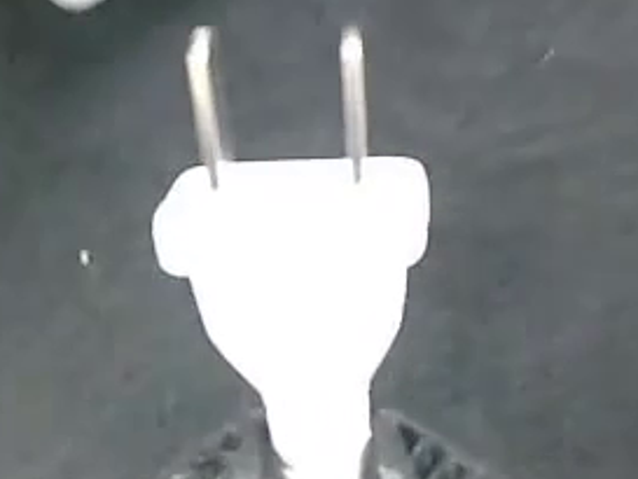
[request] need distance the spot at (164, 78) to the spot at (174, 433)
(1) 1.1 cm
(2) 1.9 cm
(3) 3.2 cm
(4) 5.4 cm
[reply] 4
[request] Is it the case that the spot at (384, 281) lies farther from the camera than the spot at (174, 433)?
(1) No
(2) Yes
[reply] 1
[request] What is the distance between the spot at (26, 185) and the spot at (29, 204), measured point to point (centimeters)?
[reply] 0.3 cm
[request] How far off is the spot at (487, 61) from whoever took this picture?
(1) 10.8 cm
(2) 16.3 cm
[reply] 2
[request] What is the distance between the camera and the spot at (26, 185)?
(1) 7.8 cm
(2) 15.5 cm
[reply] 2
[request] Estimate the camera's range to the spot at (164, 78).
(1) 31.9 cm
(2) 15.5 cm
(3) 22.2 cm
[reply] 2
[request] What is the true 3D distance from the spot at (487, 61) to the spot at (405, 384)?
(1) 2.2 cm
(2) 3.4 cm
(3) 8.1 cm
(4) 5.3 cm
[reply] 4
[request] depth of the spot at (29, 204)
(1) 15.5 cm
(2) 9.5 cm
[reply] 1
